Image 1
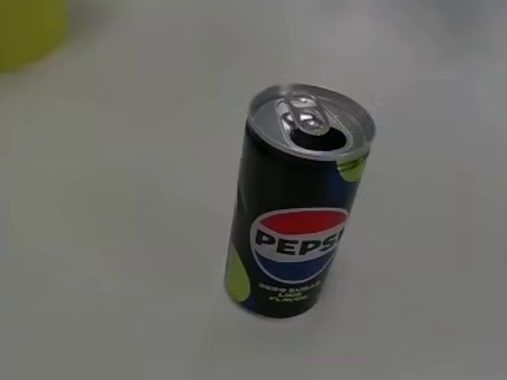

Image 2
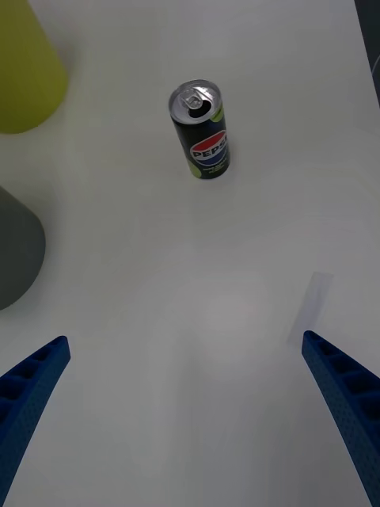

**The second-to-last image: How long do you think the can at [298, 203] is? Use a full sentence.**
The longest visible dimension of the can at [298, 203] is 11.3cm.

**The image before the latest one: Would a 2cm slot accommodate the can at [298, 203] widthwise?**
No

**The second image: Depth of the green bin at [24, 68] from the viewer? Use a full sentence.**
From where the picture was taken, the green bin at [24, 68] is about 40.7cm away.

